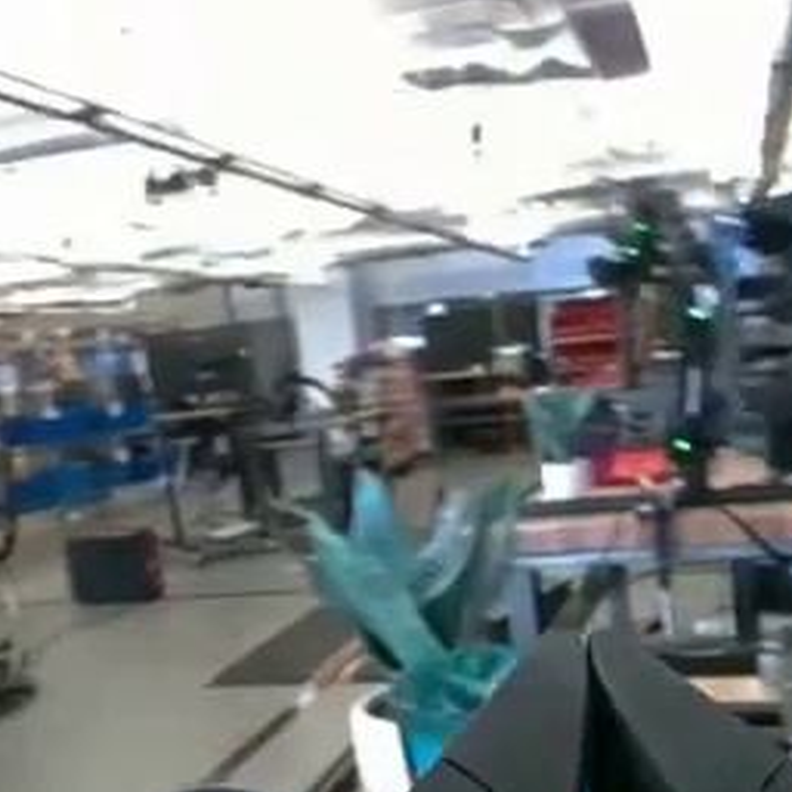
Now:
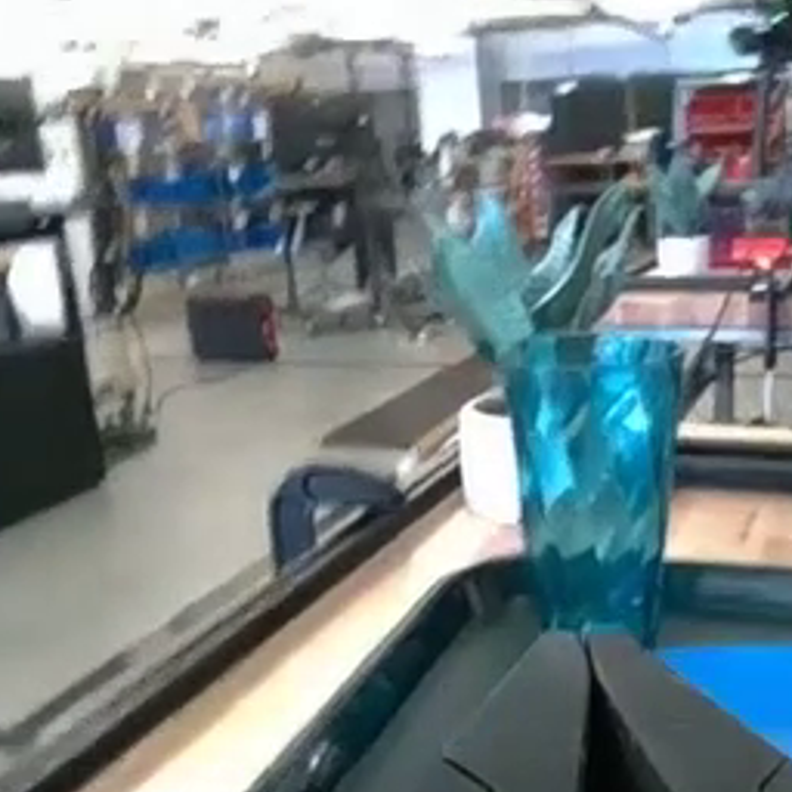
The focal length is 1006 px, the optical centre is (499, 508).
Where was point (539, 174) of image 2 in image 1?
[416, 392]
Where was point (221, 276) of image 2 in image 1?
[103, 512]
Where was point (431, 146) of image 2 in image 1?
[310, 372]
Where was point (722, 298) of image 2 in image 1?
[610, 522]
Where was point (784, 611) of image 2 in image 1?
out of view
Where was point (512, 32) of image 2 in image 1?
[381, 261]
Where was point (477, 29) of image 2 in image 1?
[348, 261]
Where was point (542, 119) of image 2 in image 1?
[415, 339]
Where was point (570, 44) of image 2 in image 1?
[437, 269]
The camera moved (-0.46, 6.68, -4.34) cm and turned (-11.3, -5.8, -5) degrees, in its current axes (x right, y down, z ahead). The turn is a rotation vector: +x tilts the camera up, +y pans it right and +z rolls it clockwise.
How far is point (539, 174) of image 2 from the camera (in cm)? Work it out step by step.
In image 1: (416, 392)
Lens distortion: small
With the camera's turn undone = (416, 392) rotated by (11.3, 5.8, 5) degrees = (537, 182)
Parallax in y = 182 - 174 = 8 px, too small to triangulate
Depth ≈ 506.1 cm
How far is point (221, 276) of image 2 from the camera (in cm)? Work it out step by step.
In image 1: (103, 512)
Lens distortion: small
With the camera's turn undone = (103, 512) rotated by (11.3, 5.8, 5) degrees = (219, 284)
Parallax in y = 284 - 276 = 8 px, too small to triangulate
Depth ≈ 541.3 cm
